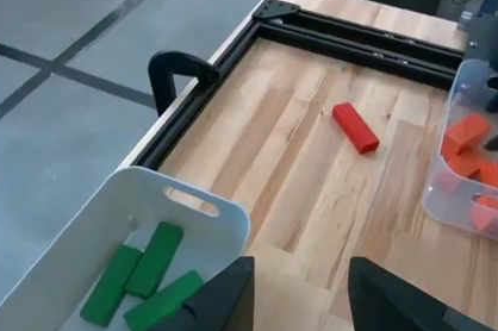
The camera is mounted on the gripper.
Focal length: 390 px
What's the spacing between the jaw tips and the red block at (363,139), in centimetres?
38.7 cm

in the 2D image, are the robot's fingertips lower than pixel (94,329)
no

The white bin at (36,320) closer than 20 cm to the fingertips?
no

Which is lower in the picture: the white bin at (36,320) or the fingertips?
the white bin at (36,320)

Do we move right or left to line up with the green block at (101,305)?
left

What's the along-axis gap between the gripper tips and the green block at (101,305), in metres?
0.198 m

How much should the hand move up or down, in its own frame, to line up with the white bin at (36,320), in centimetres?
down: 13.6 cm

